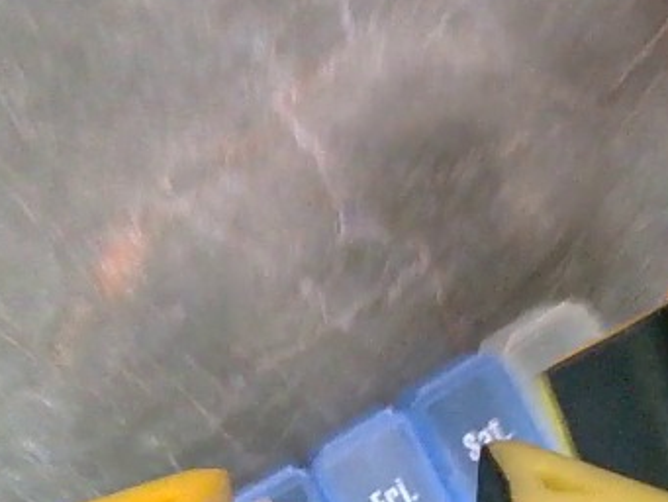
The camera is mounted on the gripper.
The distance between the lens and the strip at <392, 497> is 19.4 centimeters.
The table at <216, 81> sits 21.7 centimeters from the camera.
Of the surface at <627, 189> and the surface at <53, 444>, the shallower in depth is the surface at <53, 444>.
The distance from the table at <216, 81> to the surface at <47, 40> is 4.7 centimeters.
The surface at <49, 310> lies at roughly 20.3 centimeters from the camera.
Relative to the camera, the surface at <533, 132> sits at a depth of 23.5 centimeters.
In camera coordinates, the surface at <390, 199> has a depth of 22.4 centimeters.
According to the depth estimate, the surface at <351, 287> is 22.0 centimeters from the camera.
